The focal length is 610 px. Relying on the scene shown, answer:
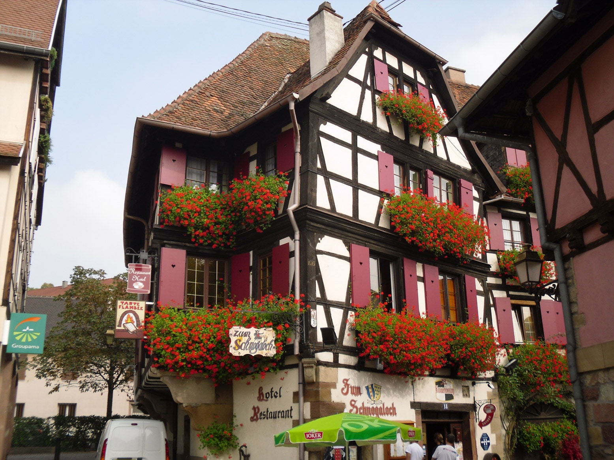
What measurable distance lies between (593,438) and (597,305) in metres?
1.62

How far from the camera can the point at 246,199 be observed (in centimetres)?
1338

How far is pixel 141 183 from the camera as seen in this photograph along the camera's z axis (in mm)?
17141

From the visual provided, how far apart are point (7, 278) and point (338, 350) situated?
21.2 feet

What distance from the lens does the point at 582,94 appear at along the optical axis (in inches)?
316

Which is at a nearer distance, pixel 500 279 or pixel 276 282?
pixel 276 282

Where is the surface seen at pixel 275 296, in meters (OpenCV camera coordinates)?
(-0.64, 1.36, 12.34)

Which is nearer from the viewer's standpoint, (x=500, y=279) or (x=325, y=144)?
(x=325, y=144)

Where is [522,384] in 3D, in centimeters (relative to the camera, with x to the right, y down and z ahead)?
(558, 402, 1570)

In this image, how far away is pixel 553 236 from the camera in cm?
838

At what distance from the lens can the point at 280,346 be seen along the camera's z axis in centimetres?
1205

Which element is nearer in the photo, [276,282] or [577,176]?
[577,176]

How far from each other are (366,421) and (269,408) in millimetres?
3726

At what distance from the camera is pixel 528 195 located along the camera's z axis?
60.4 feet

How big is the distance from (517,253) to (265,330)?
8.85 meters

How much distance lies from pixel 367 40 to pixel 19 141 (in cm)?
876

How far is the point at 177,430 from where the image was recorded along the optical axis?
17.5m

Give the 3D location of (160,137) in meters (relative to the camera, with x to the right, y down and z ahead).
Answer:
(-3.52, -2.23, 14.55)

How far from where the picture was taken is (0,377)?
12031 millimetres

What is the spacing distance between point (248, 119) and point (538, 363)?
958 cm

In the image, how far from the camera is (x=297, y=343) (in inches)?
473

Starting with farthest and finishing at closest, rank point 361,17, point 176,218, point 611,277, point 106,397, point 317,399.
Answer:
1. point 106,397
2. point 361,17
3. point 176,218
4. point 317,399
5. point 611,277

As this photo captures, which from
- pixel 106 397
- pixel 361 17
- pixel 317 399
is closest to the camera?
pixel 317 399
